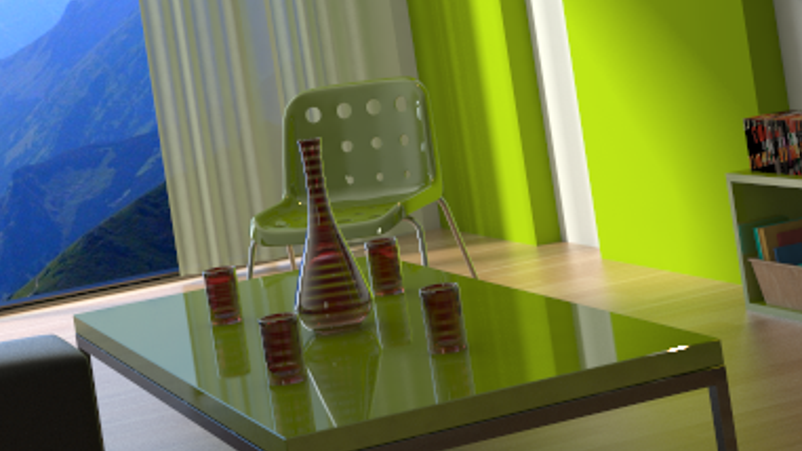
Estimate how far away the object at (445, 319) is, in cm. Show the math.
Edge pixels: (437, 283), (450, 355)
Real size ≈ 13.7 cm
Apparent size = √((450 - 437)² + (355 - 283)²) = 73 px
Focal length ≈ 1870 px
Depth = focal length · real size / apparent size = 1870 · 13.7 / 73 = 350.9 cm
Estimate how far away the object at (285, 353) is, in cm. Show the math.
Edge pixels: (278, 312), (289, 385)
Real size ≈ 13.7 cm
Apparent size = √((289 - 278)² + (385 - 312)²) = 74 px
Depth = focal length · real size / apparent size = 1870 · 13.7 / 74 = 346.2 cm
